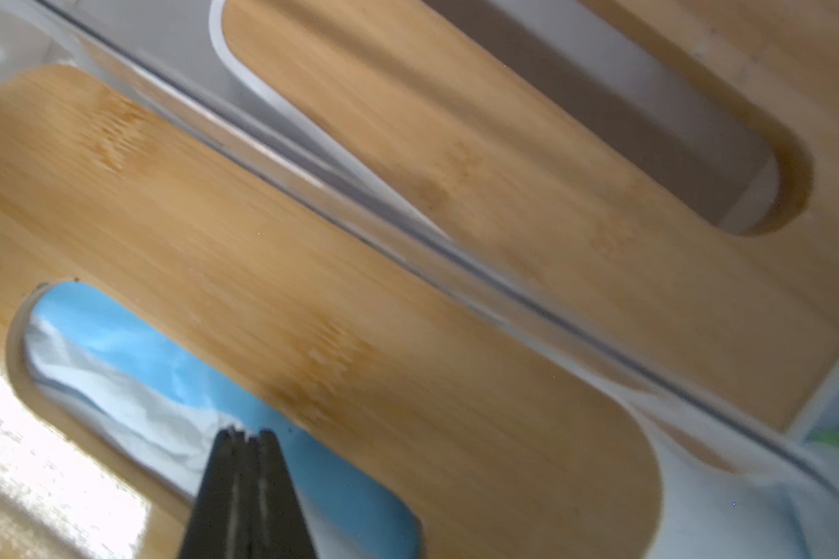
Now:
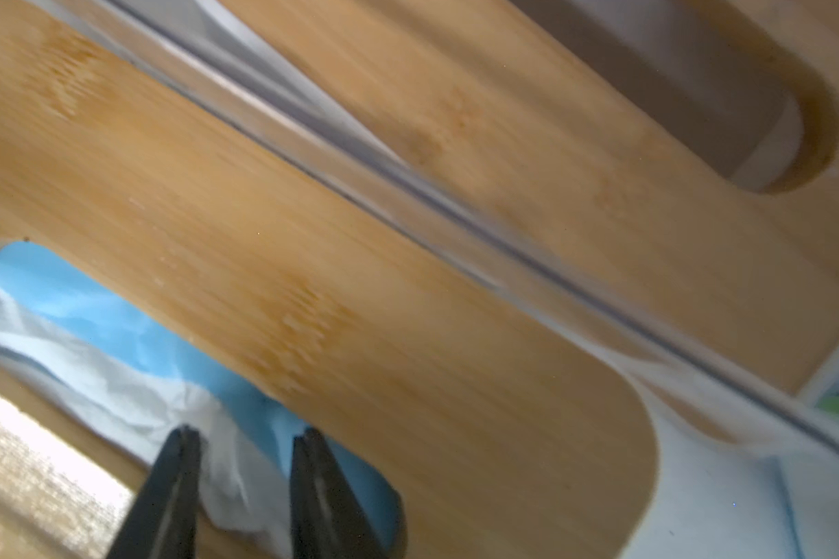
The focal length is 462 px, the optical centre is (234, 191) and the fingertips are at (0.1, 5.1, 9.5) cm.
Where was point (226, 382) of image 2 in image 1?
[256, 412]
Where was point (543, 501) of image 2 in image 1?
[552, 522]
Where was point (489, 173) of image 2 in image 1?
[492, 217]
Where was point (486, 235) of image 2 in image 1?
[491, 274]
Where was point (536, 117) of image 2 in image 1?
[534, 168]
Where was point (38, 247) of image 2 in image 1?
[87, 287]
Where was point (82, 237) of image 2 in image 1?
[127, 277]
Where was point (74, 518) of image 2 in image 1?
[113, 543]
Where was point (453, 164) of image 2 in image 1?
[459, 210]
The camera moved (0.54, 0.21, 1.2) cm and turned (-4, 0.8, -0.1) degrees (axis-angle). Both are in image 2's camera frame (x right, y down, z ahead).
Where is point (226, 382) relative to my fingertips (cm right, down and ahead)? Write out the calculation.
Same point in image 1: (256, 412)
Lens distortion: small
Corrected for the turn = (256, 412) rotated by (4, -0.8, 0.1) degrees = (249, 374)
Disparity in x = 249 - 226 = 23 px
Pixels from centre = 249 - 234 = 15 px
Depth = (focal length * move right - pixels from centre * move ahead) / disparity = (462 * 0.54 - 15 * 1.2) / 23 = (249.48 - 18) / 23 = 231.48 / 23 = 10.1 cm
Right of the camera ≈ -0.2 cm
Down from the camera ≈ 3.8 cm
Offset = (right, down, depth) - fingertips = (-0.2, 3.8, 10.1) - (0.1, 5.1, 9.5) = (-0.3, -1.3, 0.6) cm
Between the fingers? maybe
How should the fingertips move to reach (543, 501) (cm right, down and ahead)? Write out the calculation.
Same point in image 1: (552, 522)
Lens distortion: small
Corrected for the turn = (552, 522) rotated by (4, -0.8, 0.1) degrees = (528, 473)
Disparity in y = 473 - 501 = -28 px
Pixels from centre = 473 - 191 = 282 px
Depth = (focal length * move down - pixels from centre * move ahead) / disparity = (462 * 0.21 - 282 * 1.2) / (-28) = (97.02 - 338.4) / (-28) = -241.38 / (-28) = 8.6 cm
Right of the camera ≈ 5.8 cm
Down from the camera ≈ 5.4 cm
Offset = (right, down, depth) - fingertips = (5.8, 5.4, 8.6) - (0.1, 5.1, 9.5) = (5.7, 0.3, -0.9) cm
Between the fingers? no
